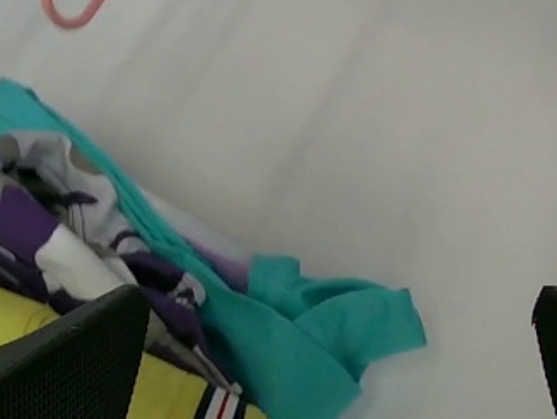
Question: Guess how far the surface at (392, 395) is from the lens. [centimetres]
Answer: 47

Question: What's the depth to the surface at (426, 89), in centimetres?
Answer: 58

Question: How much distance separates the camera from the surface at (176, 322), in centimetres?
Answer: 36

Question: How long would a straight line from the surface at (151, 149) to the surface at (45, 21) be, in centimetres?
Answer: 20

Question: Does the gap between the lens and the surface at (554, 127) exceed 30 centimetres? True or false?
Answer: true

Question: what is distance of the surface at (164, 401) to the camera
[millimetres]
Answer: 272

